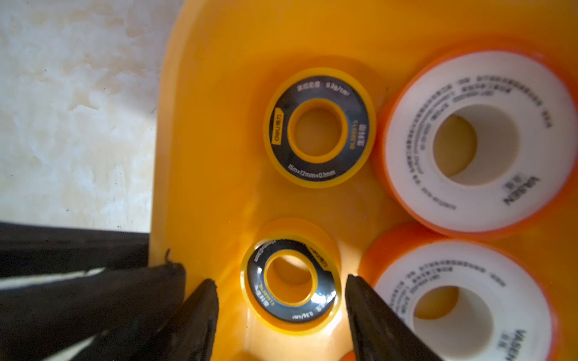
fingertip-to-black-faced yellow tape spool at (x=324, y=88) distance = 9.4 cm.
